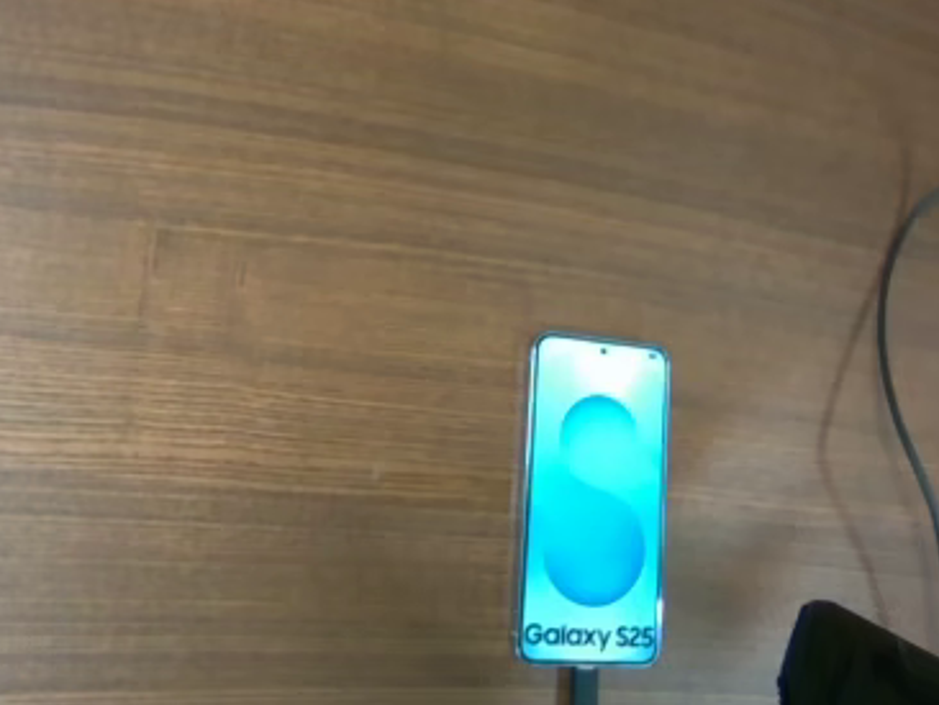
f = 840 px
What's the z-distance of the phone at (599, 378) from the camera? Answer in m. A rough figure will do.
0.38 m.

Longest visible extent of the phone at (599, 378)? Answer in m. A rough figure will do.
0.15 m.

